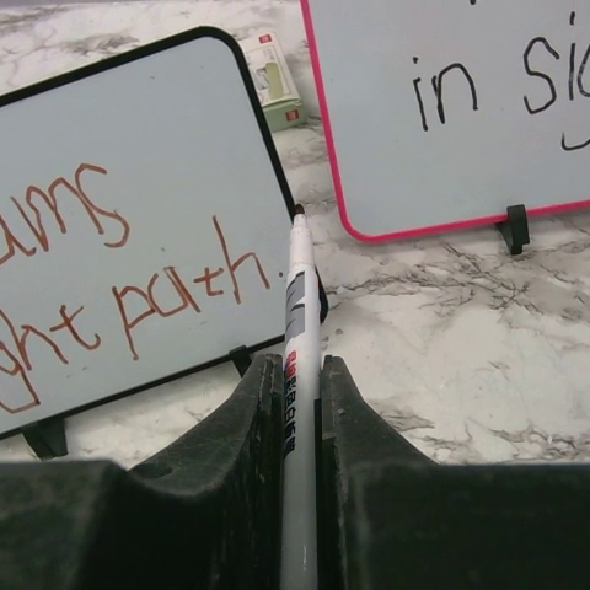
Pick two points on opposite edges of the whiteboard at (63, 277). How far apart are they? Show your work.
Physical span: about 20.4 cm
Opposite edges: (1, 97), (105, 398)
Span in the image = sqrt((105 - 1)^2 + (398 - 97)^2) = 318 px
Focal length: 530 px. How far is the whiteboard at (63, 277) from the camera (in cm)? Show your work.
Distance from the camera = focal length * physical span / span in the image = 530 * 20.4 / 318 = 34.0 cm
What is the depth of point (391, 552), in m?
0.033
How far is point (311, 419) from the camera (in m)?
0.122
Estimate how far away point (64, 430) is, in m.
0.400
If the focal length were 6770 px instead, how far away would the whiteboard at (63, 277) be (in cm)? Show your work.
Distance from the camera = focal length * physical span / span in the image = 6770 * 20.4 / 318 = 434.3 cm
